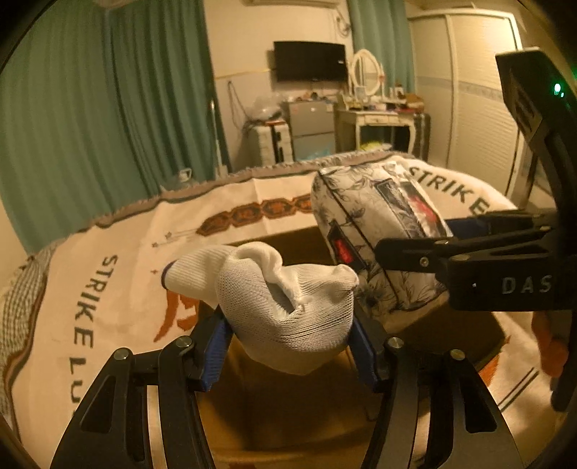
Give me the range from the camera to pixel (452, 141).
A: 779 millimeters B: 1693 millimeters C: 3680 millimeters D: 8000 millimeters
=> B
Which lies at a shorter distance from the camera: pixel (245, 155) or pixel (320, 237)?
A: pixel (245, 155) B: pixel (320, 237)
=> B
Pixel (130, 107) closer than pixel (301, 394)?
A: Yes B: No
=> B
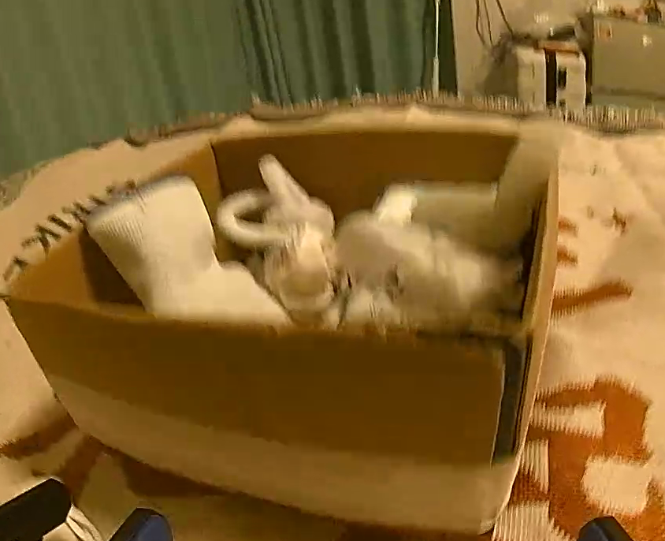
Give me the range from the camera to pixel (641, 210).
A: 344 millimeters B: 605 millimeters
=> A
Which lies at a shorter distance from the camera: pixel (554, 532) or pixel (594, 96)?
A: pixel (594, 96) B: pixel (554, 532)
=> B
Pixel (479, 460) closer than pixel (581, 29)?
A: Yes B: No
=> A
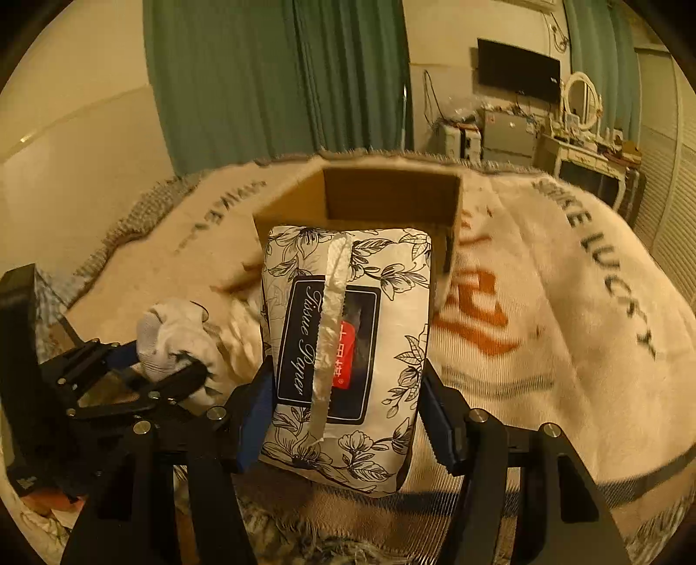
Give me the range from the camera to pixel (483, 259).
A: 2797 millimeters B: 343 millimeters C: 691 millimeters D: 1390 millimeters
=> B
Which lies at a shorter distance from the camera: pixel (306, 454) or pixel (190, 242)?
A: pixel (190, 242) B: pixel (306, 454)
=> B
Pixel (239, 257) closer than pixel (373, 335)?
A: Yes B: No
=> B
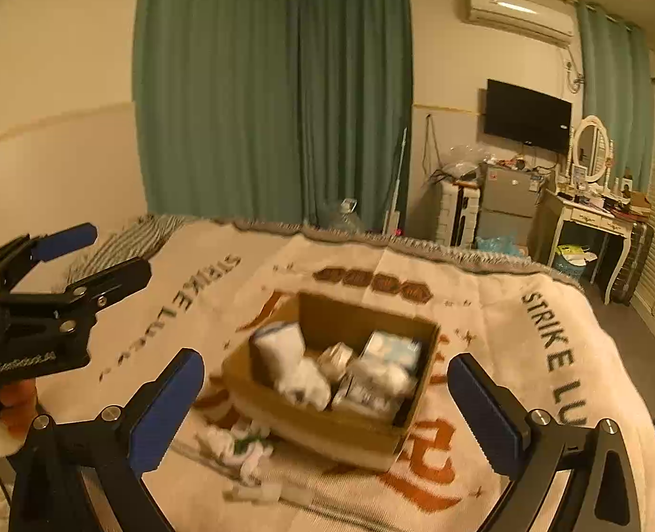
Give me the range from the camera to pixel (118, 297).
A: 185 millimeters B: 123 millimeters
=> B
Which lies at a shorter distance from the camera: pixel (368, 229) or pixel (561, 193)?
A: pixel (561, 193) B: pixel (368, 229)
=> A
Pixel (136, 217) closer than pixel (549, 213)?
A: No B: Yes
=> B
